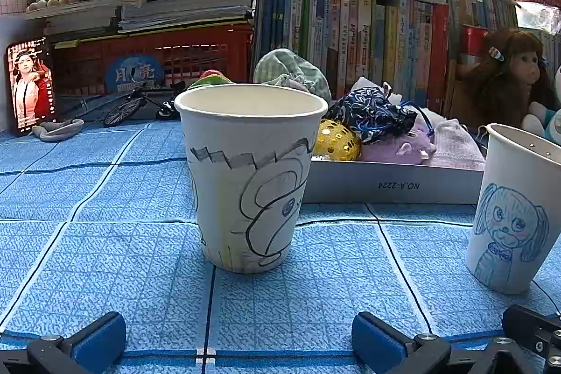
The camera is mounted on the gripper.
the black-line cup located at column 249, row 176 width across = 0.061 metres
3D dist the black-line cup located at column 249, row 176 to the yellow perforated ball located at column 337, row 139 = 0.173 metres
range to the phone = 0.447 metres
more distant of the red crate / the dark floral pouch = The red crate
est. length of the black-line cup located at column 249, row 176 = 0.106 metres
the blue checked tabletop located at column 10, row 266 distance from lens = 0.185 metres
